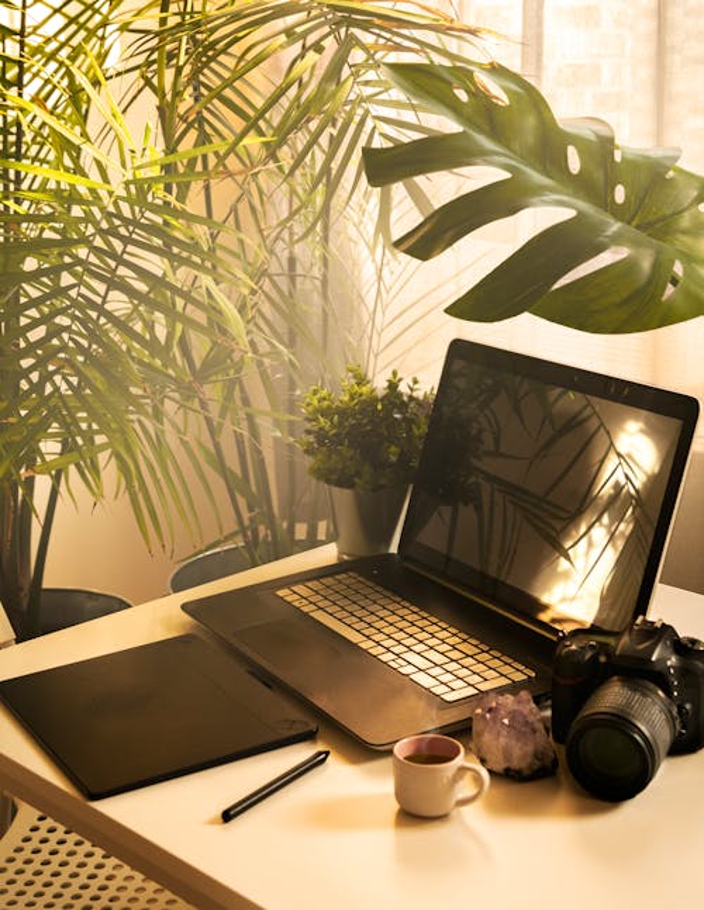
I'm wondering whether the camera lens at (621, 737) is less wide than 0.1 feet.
No.

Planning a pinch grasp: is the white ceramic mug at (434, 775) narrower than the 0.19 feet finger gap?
No.

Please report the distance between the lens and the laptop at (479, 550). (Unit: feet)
6.1 feet.

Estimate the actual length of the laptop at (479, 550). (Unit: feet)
1.5 feet.

